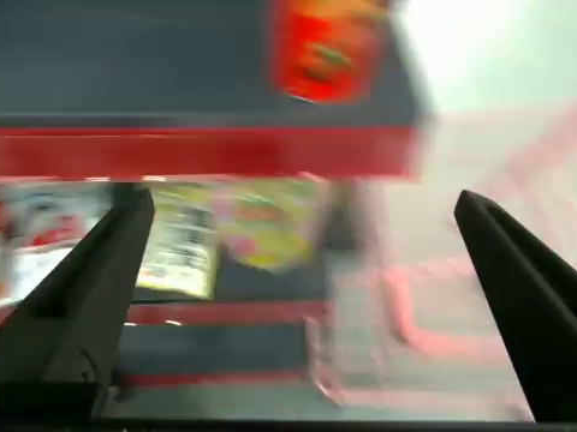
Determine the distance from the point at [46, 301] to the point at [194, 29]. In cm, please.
Approx. 27.5 centimeters
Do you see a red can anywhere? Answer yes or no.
Yes
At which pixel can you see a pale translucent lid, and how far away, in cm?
I don't see a pale translucent lid.
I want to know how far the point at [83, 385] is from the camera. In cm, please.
Approx. 6.4 centimeters
